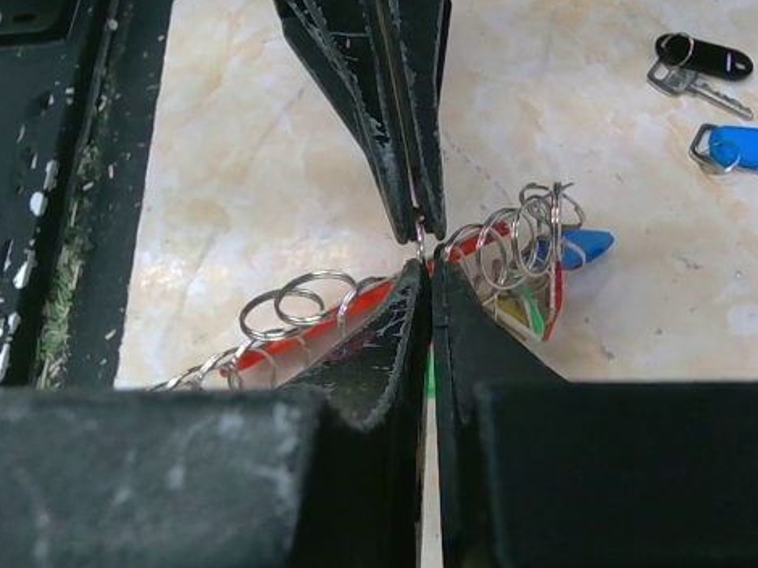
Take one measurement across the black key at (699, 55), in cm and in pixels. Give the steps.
True size ≈ 4.9 cm
Edges: (655, 44), (752, 69)
Size in the image = √((752 − 655)² + (69 − 44)²) = 100 px
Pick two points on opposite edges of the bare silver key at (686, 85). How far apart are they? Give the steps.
True size ≈ 4.4 cm
Edges: (649, 73), (737, 101)
Size in the image = √((737 − 649)² + (101 − 73)²) = 92 px
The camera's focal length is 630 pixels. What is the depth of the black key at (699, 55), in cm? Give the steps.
Depth = focal length × true size ÷ size in the image = 630 × 4.9 ÷ 100 = 30.9 cm
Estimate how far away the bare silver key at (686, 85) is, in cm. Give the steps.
Depth = focal length × true size ÷ size in the image = 630 × 4.4 ÷ 92 = 30.1 cm
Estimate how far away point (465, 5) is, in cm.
34.0
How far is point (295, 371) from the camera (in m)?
0.237
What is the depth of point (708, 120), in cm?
30.0
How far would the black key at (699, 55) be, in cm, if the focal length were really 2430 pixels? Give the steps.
Depth = focal length × true size ÷ size in the image = 2430 × 4.9 ÷ 100 = 119.1 cm
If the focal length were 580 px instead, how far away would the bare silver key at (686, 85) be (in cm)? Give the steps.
Depth = focal length × true size ÷ size in the image = 580 × 4.4 ÷ 92 = 27.7 cm
